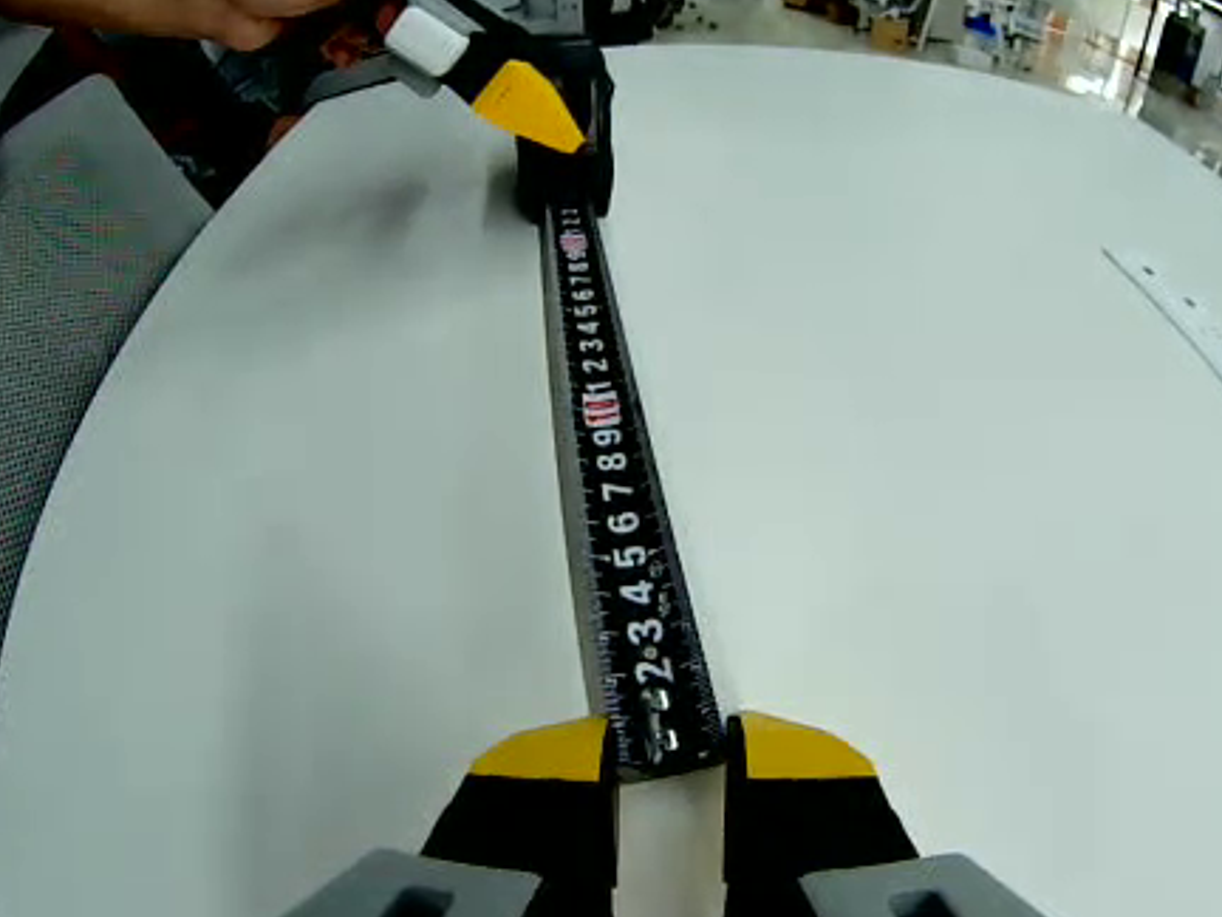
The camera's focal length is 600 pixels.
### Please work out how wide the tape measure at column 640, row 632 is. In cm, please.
My estimate is 2.6 centimetres.

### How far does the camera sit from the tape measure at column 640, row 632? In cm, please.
That's 12.6 centimetres.

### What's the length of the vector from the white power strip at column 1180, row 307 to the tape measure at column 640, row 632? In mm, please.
Roughly 361 millimetres.

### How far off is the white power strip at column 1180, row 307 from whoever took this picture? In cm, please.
The depth is 26.1 centimetres.

